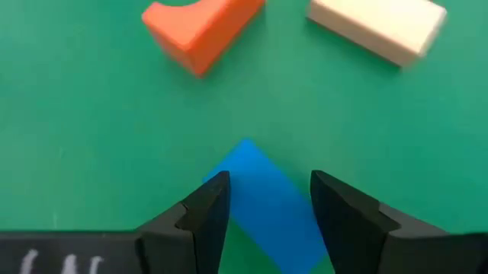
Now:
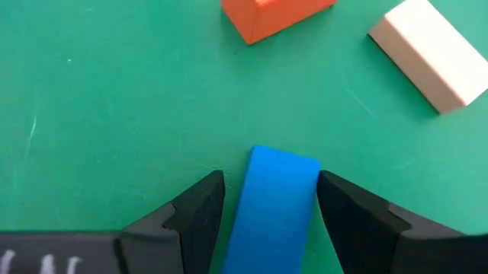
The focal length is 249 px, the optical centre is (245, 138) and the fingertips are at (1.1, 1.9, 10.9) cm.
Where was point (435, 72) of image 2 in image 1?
[372, 31]
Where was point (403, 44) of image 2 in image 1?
[336, 18]
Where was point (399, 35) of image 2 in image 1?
[329, 12]
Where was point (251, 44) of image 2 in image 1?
[201, 74]
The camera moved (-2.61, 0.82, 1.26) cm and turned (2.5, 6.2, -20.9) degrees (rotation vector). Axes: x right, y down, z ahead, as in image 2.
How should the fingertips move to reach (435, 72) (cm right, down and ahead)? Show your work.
Same point in image 1: (372, 31)
Lens distortion: small
Corrected for the turn = (372, 31) rotated by (-2.5, -6.2, 20.9) degrees = (364, 93)
Parallax in x = 364 − 435 = -71 px
Pixels from centre = 364 − 245 = 119 px
Depth = (focal length × move right − pixels from centre × move ahead) ÷ parallax = (249 × (-2.61) − 119 × 1.26) ÷ (-71) = (-649.89 − 149.94) ÷ (-71) = -799.83 ÷ (-71) = 11.3 cm
Right of the camera = (x − centre x) × depth ÷ focal length = (435 − 245) × 11.3 ÷ 249 = 8.6 cm
Down from the camera = (y − centre y) × depth ÷ focal length = (72 − 138) × 11.3 ÷ 249 = -3.0 cm
Offset = (right, down, depth) − fingertips = (8.6, -3.0, 11.3) − (1.1, 1.9, 10.9) = (7.5, -4.9, 0.4) cm
Between the fingers? no
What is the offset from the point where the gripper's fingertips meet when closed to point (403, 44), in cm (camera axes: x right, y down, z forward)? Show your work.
Same point in image 1: (336, 18)
Lens distortion: small
Corrected for the turn = (336, 18) rotated by (-2.5, -6.2, 20.9) degrees = (338, 68)
Parallax in x = 338 − 403 = -65 px
Pixels from centre = 338 − 245 = 93 px
Depth = (focal length × move right − pixels from centre × move ahead) ÷ parallax = (249 × (-2.61) − 93 × 1.26) ÷ (-65) = (-649.89 − 117.18) ÷ (-65) = -767.07 ÷ (-65) = 11.8 cm
Right of the camera = (x − centre x) × depth ÷ focal length = (403 − 245) × 11.8 ÷ 249 = 7.5 cm
Down from the camera = (y − centre y) × depth ÷ focal length = (44 − 138) × 11.8 ÷ 249 = -4.5 cm
Offset = (right, down, depth) − fingertips = (7.5, -4.5, 11.8) − (1.1, 1.9, 10.9) = (6.4, -6.4, 0.9) cm
Between the fingers? no
